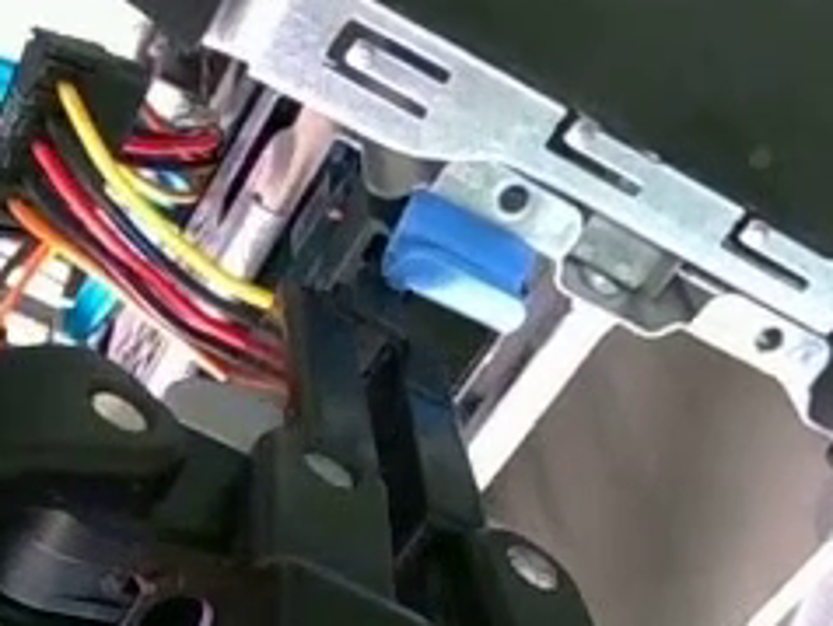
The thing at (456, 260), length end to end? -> I'd guess 1.7 centimetres.
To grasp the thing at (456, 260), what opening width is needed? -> Just about 1.1 centimetres.
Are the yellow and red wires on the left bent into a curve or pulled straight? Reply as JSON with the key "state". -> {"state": "curved"}
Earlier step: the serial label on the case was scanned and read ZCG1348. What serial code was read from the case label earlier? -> ZCG1348
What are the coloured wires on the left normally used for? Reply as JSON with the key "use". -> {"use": "carrying electricity or signals between parts"}
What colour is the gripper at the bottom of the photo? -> Black
